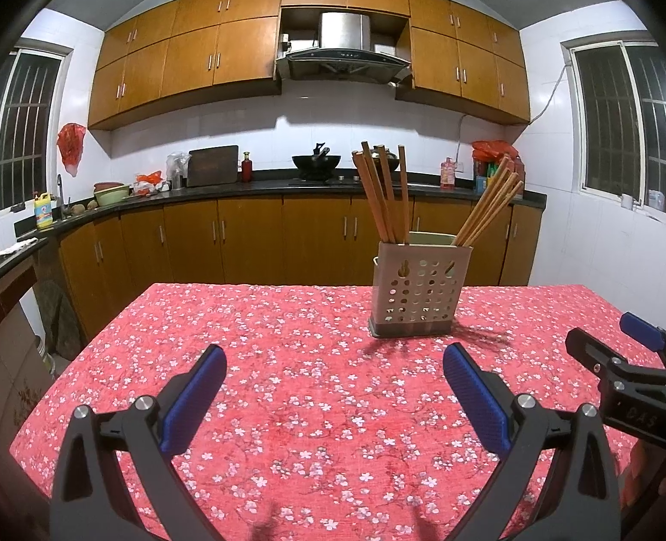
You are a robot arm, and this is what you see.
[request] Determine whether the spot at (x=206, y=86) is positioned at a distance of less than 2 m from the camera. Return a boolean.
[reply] True
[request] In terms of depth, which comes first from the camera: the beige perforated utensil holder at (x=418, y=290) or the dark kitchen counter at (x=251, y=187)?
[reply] beige perforated utensil holder
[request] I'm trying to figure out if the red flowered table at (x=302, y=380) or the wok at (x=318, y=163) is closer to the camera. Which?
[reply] red flowered table
